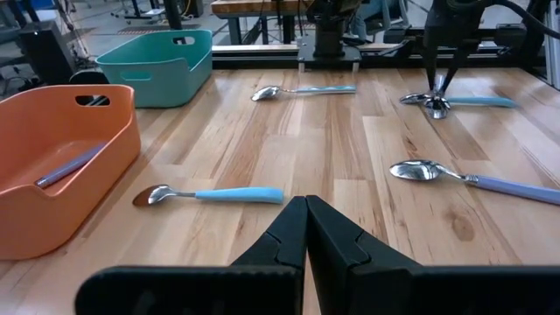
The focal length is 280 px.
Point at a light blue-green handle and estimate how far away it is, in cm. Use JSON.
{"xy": [502, 101], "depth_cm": 41.1}
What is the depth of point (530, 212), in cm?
25.4
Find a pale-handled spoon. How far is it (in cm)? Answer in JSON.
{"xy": [267, 195], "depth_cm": 27.4}
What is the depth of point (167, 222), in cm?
26.6
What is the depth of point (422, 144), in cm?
34.8
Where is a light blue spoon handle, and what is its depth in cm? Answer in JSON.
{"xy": [249, 193], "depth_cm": 27.6}
